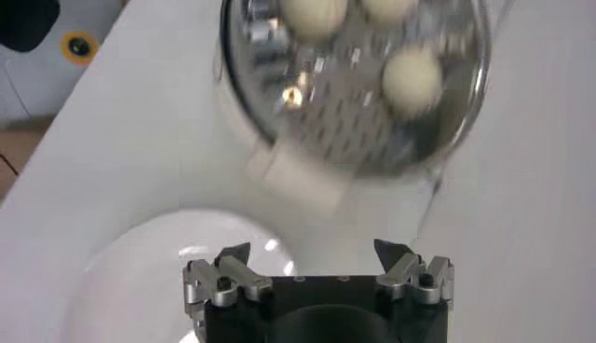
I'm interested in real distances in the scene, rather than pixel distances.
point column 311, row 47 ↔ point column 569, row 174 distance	38.9 centimeters
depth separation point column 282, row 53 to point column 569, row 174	8.7 centimeters
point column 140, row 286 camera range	40.2 centimeters
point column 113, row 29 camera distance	39.9 centimeters
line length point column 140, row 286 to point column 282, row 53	34.5 centimeters
